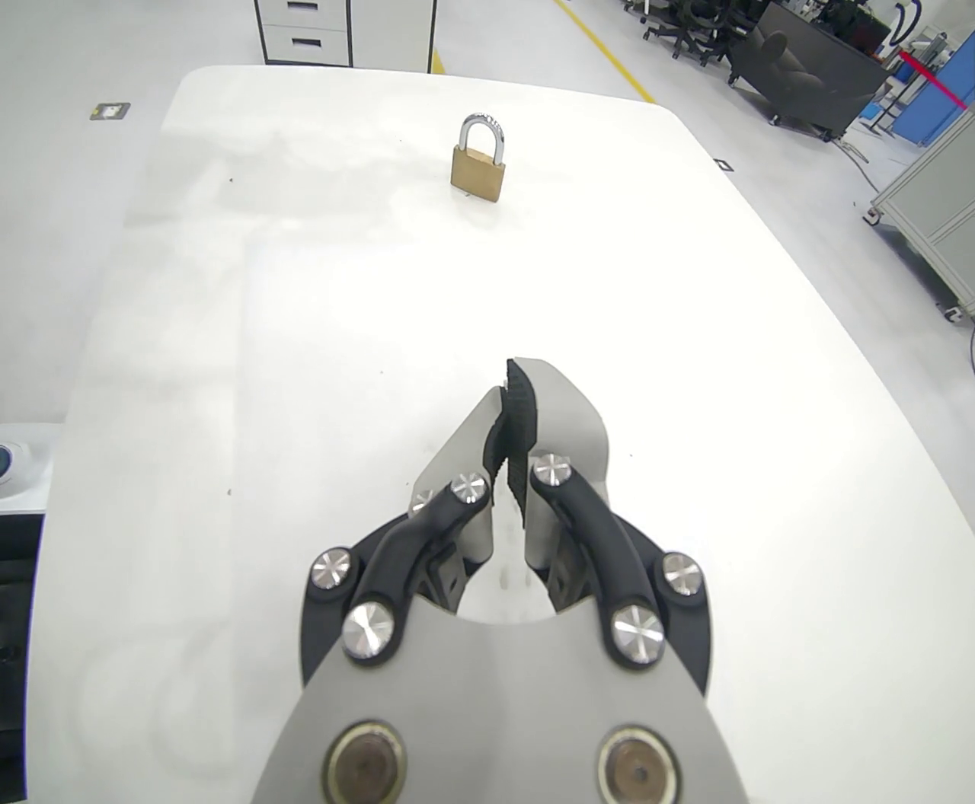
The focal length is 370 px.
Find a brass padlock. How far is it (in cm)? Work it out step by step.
Pixel: (478, 174)
Edges: (453, 150), (501, 160)
Apparent size = sqrt((501 - 453)^2 + (160 - 150)^2) = 49 px
Actual size: about 4.3 cm
Distance = focal length * actual size / apparent size = 370 * 4.3 / 49 = 32.5 cm
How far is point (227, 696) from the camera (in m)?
0.133
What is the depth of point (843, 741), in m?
0.163
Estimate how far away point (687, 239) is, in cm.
36.2
